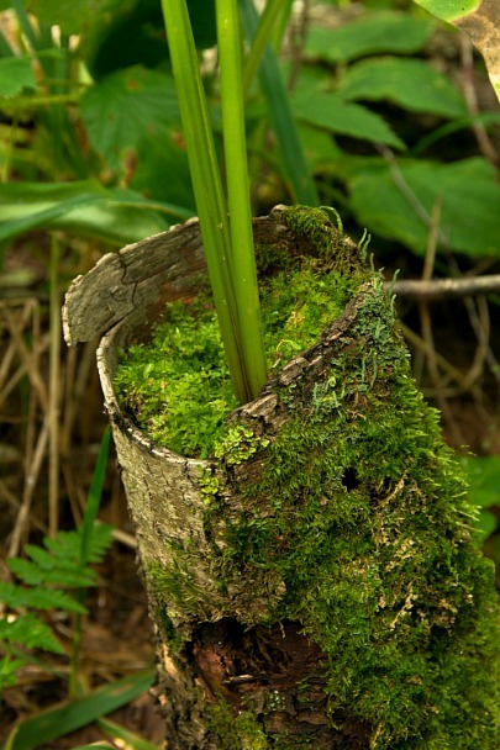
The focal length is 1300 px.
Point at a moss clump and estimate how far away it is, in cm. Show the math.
Pixel: (199, 366)
Edge pixels: (132, 416), (337, 273)
Size in the image = sqrt((337 - 132)^2 + (416 - 273)^2) = 250 px
Physical size: about 9.7 cm
Distance = focal length * physical size / size in the image = 1300 * 9.7 / 250 = 50.4 cm
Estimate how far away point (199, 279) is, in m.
0.53
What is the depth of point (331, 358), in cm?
47.2
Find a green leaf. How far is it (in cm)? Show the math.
Pixel: (403, 85)
Edge pixels: (345, 74), (463, 100)
Size in the image = sqrt((463 - 345)^2 + (100 - 74)^2) = 121 px
Physical size: about 8.1 cm
Distance = focal length * physical size / size in the image = 1300 * 8.1 / 121 = 87.0 cm
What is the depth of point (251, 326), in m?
0.48
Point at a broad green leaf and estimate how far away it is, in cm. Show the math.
Pixel: (140, 132)
Edge pixels: (110, 75), (190, 215)
Size in the image = sqrt((190 - 110)^2 + (215 - 75)^2) = 161 px
Physical size: about 8.1 cm
Distance = focal length * physical size / size in the image = 1300 * 8.1 / 161 = 65.4 cm
